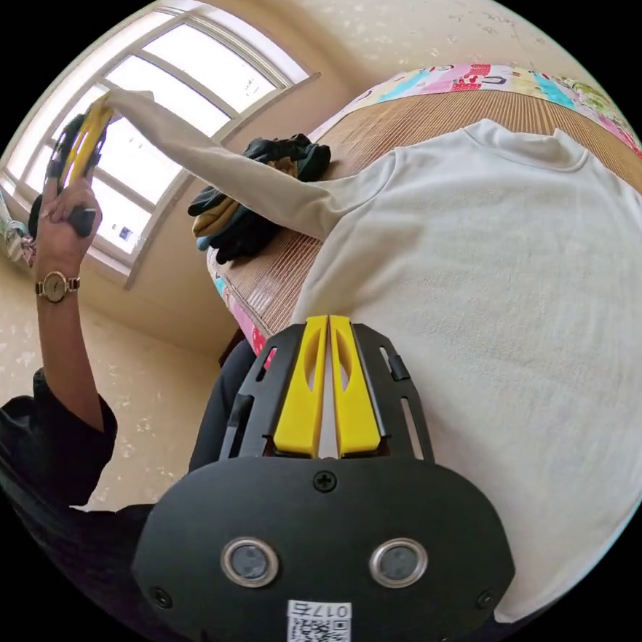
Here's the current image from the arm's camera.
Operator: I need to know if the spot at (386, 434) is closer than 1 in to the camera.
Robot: no
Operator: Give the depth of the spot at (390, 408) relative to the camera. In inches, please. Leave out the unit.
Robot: 2.7
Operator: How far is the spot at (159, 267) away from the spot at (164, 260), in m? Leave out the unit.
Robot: 0.057
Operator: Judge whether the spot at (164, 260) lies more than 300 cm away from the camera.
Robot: no
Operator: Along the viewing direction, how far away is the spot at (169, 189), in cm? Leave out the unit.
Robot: 85.4
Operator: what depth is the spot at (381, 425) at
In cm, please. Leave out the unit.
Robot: 6.3
